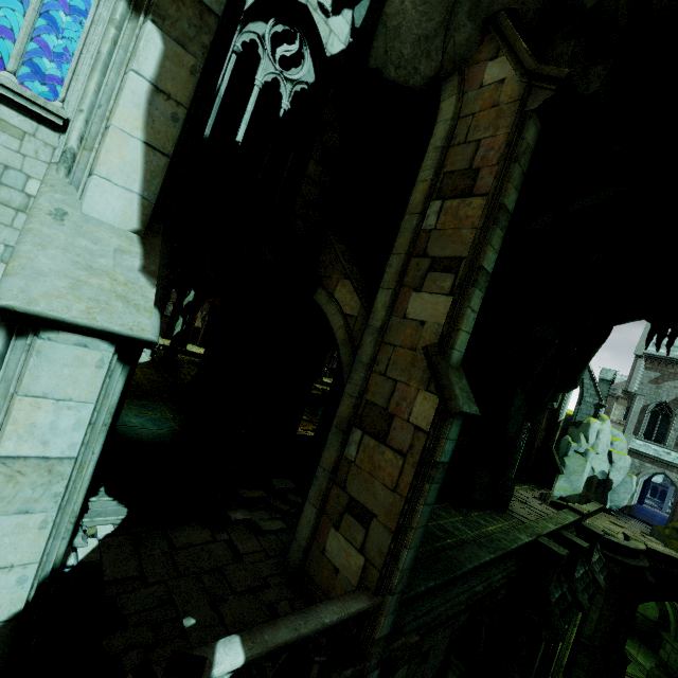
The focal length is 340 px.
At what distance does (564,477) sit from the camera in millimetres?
31562

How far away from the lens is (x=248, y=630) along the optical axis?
4645mm

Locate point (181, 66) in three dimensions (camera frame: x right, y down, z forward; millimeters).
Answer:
(-1299, -2252, 2799)

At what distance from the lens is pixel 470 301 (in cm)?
652

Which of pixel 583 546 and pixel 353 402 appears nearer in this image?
pixel 353 402

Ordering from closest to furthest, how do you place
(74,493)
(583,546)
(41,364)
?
(41,364) → (74,493) → (583,546)

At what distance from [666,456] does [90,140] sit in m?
46.6

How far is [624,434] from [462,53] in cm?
4170

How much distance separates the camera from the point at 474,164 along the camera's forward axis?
7.07m

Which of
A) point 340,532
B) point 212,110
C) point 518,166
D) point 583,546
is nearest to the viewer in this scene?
point 518,166

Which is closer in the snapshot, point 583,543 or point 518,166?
point 518,166

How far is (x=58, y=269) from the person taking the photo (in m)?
2.28

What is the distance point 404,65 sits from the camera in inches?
326

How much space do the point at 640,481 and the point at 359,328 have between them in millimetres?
40914

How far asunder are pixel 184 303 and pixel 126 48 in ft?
51.1

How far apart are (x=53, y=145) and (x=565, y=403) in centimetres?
3062

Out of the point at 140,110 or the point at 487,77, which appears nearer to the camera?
the point at 140,110

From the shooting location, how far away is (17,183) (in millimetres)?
6316

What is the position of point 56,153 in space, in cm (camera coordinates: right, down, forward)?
(-547, -360, 656)

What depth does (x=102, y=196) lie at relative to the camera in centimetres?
265

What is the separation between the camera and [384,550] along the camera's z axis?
632 centimetres

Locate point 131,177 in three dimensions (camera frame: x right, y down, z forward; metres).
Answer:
(-1.68, -1.31, 2.75)

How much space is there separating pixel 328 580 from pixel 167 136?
798cm
